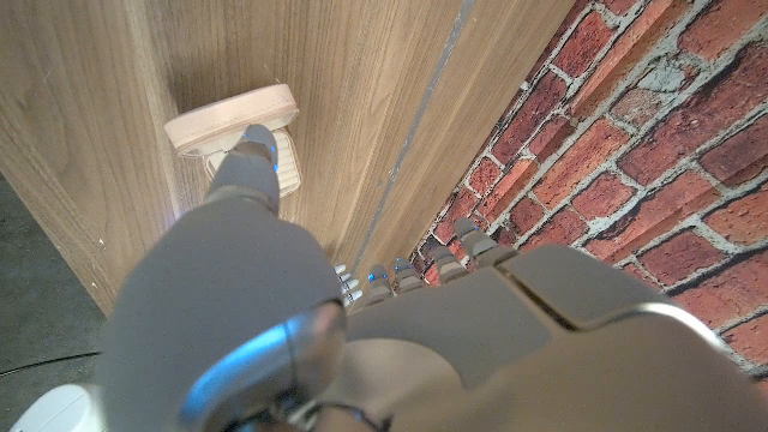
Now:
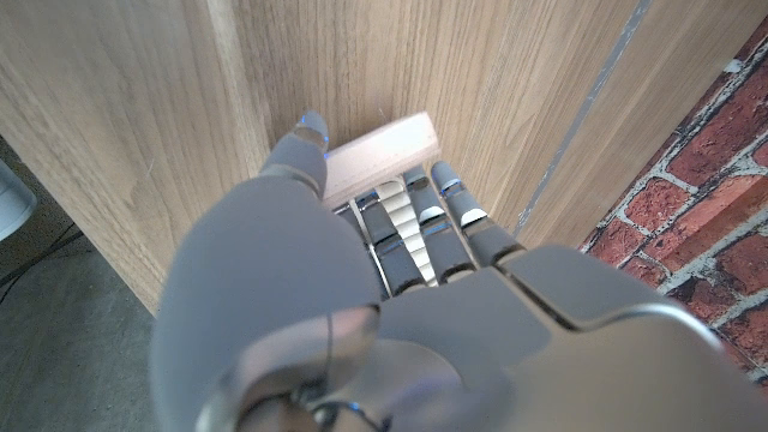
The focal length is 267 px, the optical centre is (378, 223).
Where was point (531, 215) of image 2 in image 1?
[399, 174]
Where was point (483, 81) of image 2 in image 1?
[347, 59]
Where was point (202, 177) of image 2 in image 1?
[100, 91]
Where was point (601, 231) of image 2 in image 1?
[455, 195]
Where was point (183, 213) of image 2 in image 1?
[78, 121]
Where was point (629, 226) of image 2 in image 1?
[470, 191]
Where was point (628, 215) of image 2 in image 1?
[470, 183]
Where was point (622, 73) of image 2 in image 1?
[450, 75]
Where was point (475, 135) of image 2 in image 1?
[346, 100]
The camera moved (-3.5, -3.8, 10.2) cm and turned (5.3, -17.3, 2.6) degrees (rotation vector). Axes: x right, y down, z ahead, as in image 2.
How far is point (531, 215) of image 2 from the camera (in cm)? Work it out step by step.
Same point in image 1: (399, 174)
Lens distortion: small
Without the rotation = (399, 174) rotated by (-5.3, 17.3, -2.6) degrees = (482, 194)
Parallax in x = 482 − 531 = -49 px
Pixels from centre = 482 − 378 = 104 px
Depth = (focal length × move right − pixels from centre × move ahead) ÷ parallax = (267 × (-3.5) − 104 × 10.2) ÷ (-49) = (-934.5 − 1060.8) ÷ (-49) = -1995.3 ÷ (-49) = 40.7 cm
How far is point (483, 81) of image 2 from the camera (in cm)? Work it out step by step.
Same point in image 1: (347, 59)
Lens distortion: small, but non-square pixels can throw off triangulation
Depth ≈ 22.5 cm
